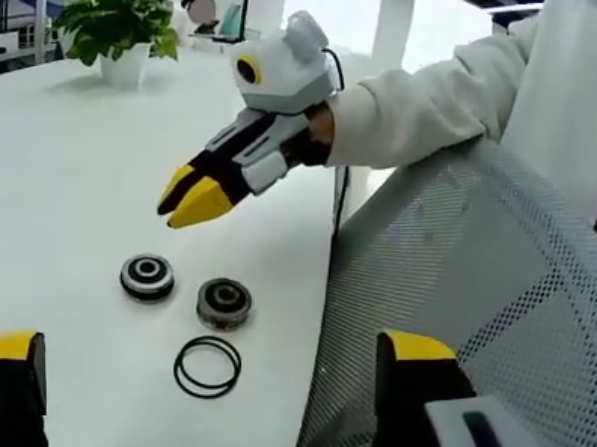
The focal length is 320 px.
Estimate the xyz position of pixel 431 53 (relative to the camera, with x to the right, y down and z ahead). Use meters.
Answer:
(2.680, -3.003, 4.983)

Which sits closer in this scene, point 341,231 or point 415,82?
point 415,82

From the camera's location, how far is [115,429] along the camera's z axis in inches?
5.52

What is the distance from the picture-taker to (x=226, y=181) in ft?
0.757

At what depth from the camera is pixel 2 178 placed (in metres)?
0.274

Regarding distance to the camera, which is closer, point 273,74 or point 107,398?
point 107,398

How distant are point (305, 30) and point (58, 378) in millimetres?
307

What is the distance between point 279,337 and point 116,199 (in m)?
0.238

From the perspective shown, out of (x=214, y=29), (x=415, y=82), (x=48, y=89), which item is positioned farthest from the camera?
(x=214, y=29)

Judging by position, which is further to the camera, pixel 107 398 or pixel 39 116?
pixel 39 116

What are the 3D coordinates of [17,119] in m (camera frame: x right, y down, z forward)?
(-0.539, -0.198, 0.416)

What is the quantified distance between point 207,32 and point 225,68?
101.0 centimetres

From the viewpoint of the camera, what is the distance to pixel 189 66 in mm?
1114

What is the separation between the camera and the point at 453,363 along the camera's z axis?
9.1cm

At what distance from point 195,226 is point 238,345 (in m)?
0.148

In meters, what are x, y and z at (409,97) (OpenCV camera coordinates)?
(0.117, -0.121, 0.290)

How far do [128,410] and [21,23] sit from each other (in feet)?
10.551

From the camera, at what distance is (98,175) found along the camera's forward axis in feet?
1.138

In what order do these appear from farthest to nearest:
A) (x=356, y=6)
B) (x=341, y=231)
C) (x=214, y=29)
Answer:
(x=356, y=6) → (x=214, y=29) → (x=341, y=231)

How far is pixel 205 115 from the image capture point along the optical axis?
633 mm

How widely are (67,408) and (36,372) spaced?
0.118m

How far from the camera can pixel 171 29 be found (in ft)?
2.414

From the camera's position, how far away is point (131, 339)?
197 mm
